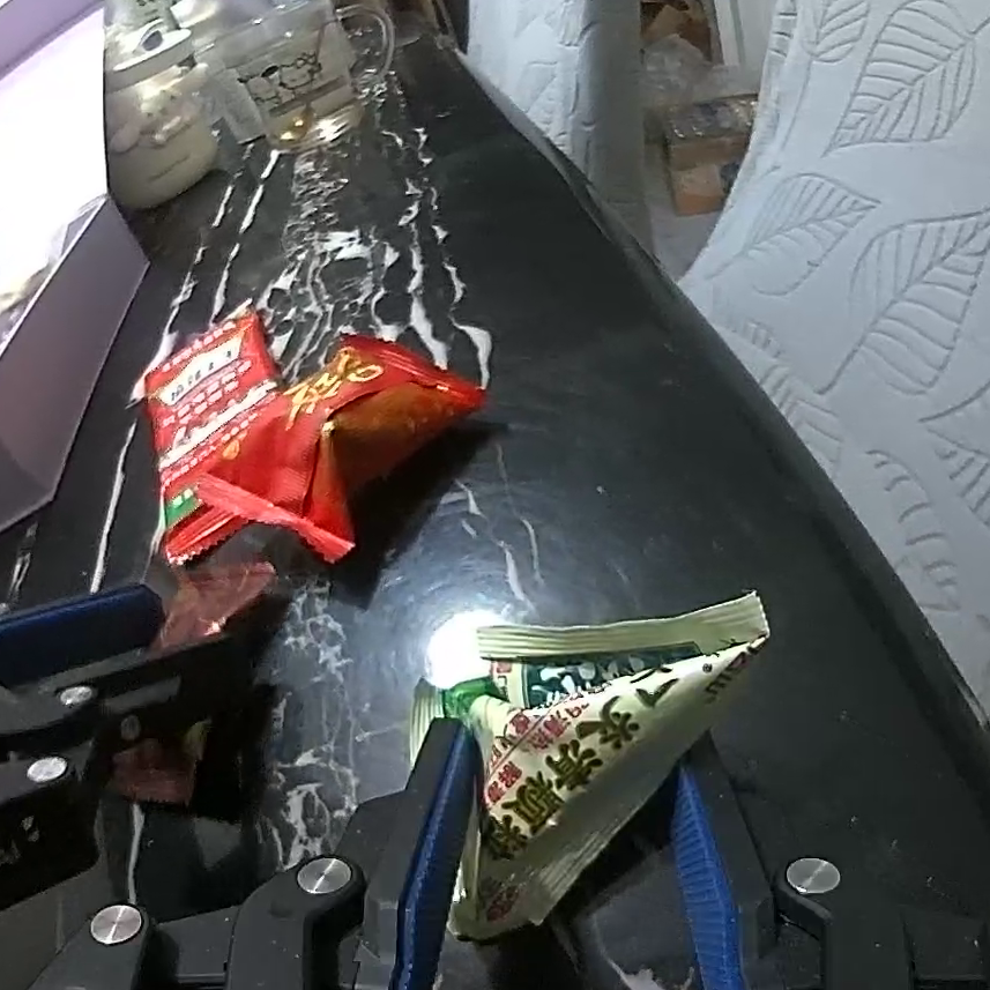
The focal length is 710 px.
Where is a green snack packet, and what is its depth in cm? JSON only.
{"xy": [580, 719], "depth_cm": 10.4}
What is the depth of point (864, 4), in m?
0.32
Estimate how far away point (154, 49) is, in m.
0.37
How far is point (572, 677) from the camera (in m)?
0.12
